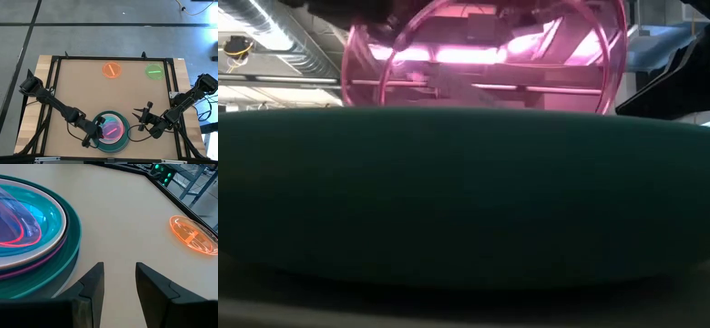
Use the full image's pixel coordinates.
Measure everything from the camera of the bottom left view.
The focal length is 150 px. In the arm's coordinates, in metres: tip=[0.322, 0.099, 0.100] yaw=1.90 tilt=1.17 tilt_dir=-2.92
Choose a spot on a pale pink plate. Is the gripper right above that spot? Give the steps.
Pale pink plate: at (63, 220)
Where the gripper would land: (92, 323)
Error right in the image ≈ -0.065 m
Error up in the image ≈ 0.129 m
Image right, in the arm's axes = (cos(yaw), sin(yaw)) = (cos(1.90), sin(1.90)) = (-0.323, 0.946)
Image up, in the arm's axes = (-sin(yaw), cos(yaw)) = (-0.946, -0.323)
Move = error right · image right + error up · image up = -0.065 · (-0.323, 0.946) + 0.129 · (-0.946, -0.323) = (-0.101, -0.103) m
New position = tip + move = (0.322, 0.099) + (-0.101, -0.103) = (0.221, -0.004) m
Length of the move = √((-0.101)² + (-0.103)²) = 0.144 m
Lined up (within 0.02 m)? 0.144 ≥ 0.02, so no
